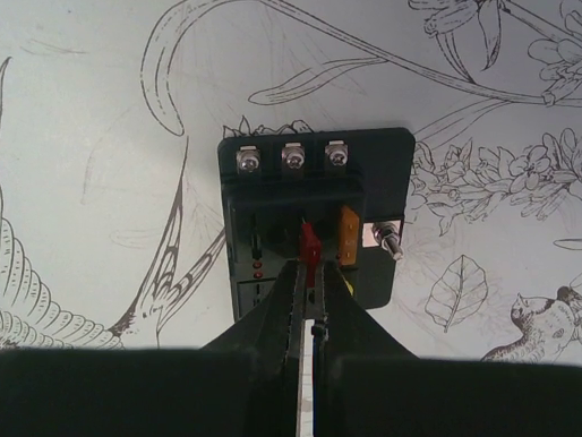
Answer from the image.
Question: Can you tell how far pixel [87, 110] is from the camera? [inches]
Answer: About 5.5 in.

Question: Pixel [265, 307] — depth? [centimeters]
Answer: Pixel [265, 307] sits about 10.0 cm away.

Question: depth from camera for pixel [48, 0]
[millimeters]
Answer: 122 mm from the camera.

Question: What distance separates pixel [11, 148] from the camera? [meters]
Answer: Roughly 0.142 m.

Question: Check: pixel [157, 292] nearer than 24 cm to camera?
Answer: yes

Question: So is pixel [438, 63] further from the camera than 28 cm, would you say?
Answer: no

